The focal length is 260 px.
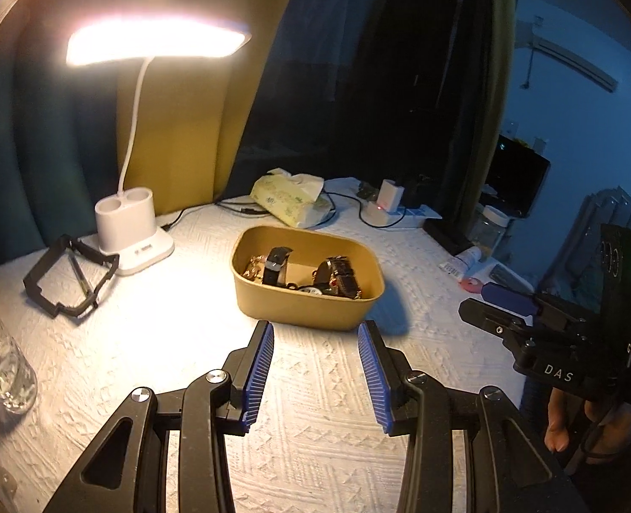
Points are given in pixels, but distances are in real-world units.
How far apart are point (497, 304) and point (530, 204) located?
1719mm

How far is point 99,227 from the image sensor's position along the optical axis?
25.3 cm

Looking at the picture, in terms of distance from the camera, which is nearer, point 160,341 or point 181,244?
point 160,341

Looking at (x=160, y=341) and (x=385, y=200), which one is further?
(x=385, y=200)

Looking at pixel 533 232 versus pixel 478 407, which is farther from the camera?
pixel 533 232

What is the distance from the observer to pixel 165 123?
0.297m

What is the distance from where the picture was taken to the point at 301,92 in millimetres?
546

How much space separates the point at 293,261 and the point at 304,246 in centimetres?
2.7

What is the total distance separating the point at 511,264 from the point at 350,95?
1.841 meters

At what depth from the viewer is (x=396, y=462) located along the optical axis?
6.46 inches

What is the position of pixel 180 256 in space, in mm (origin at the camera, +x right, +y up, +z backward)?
(-183, 0, -322)

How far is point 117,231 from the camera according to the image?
26.7 cm

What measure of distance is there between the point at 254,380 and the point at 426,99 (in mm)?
1145

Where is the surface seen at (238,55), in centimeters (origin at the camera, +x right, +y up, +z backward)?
(-11.3, 29.3, -28.8)

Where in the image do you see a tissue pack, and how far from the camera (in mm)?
[292, 197], 415 mm

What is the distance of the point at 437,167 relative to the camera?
0.954 m

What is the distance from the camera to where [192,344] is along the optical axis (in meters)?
0.223

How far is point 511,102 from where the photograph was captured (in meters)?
1.279

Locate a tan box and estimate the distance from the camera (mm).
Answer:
[306,310], 255 mm

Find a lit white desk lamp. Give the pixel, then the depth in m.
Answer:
[128, 231], 0.281 m
